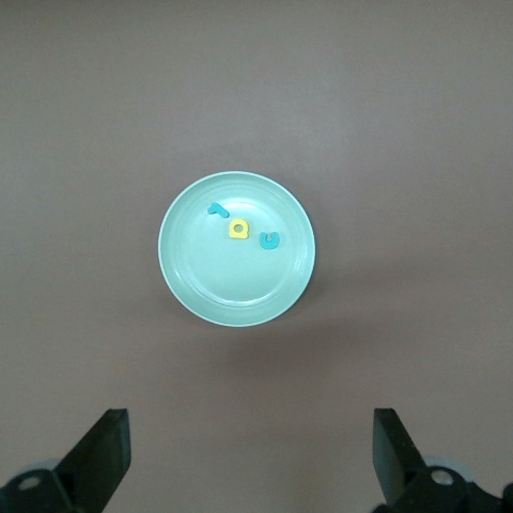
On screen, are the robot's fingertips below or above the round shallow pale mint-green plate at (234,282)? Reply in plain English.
The robot's fingertips appear below the round shallow pale mint-green plate at (234,282) in the image.
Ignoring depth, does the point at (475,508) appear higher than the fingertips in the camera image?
No.
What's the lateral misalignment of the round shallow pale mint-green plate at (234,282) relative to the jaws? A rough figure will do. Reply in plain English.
That's 2 inches to the left.
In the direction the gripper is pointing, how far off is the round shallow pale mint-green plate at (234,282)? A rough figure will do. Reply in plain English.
15 inches in the pointing direction.
